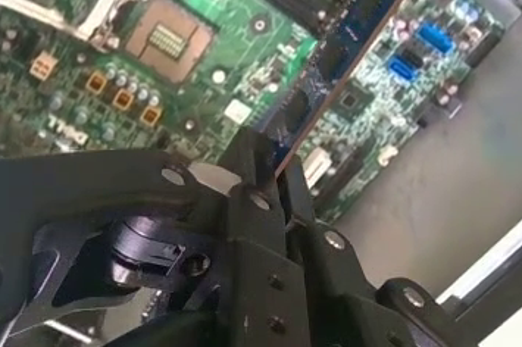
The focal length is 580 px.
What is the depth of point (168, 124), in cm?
36.2
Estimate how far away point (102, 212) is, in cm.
9.7
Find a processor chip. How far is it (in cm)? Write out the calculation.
Pixel: (171, 38)
Opposite edges: (139, 20), (198, 59)
Apparent size = sqrt((198 - 139)^2 + (59 - 20)^2) = 71 px
True size ≈ 4.0 cm
Distance = focal length * true size / apparent size = 580 * 4.0 / 71 = 32.7 cm
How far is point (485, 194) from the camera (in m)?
0.285
